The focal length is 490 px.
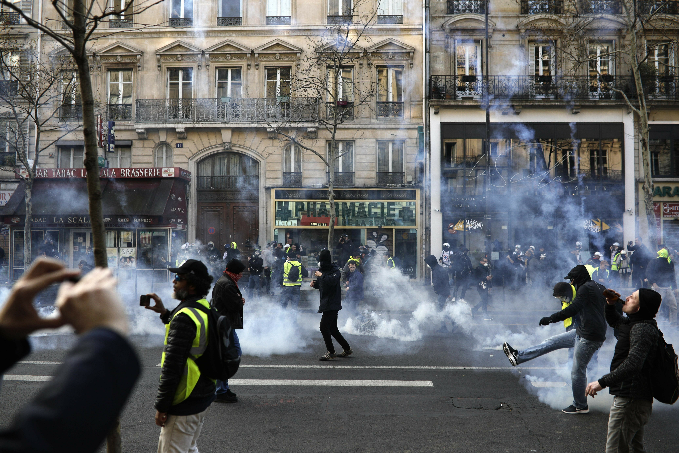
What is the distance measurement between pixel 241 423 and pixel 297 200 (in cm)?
1633

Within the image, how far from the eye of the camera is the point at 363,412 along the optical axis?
512 cm

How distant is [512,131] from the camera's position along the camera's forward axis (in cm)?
1978

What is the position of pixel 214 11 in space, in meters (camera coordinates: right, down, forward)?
(-5.19, -8.91, 20.52)

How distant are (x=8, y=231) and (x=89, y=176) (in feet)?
68.8

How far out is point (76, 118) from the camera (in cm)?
2081

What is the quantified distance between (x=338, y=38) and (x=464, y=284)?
1168cm

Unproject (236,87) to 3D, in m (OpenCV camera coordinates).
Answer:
(-4.39, -5.93, 21.08)

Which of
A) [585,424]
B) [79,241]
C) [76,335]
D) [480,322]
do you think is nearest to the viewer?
[76,335]

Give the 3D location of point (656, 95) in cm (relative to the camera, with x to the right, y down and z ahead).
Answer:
(1285, -531, 2003)

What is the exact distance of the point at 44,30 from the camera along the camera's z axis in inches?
133

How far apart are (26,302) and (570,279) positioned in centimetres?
551

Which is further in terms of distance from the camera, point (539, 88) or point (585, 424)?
point (539, 88)

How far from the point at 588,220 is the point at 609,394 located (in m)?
16.5

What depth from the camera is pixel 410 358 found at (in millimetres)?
7602

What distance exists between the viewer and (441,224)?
2012 centimetres

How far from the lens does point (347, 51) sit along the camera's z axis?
734 inches

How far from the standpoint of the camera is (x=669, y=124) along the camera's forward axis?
2038 centimetres

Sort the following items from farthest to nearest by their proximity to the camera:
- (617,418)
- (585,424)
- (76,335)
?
(585,424)
(617,418)
(76,335)

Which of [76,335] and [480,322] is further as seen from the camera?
[480,322]

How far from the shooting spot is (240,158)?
851 inches

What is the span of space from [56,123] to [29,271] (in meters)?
23.5

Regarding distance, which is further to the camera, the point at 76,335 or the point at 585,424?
the point at 585,424
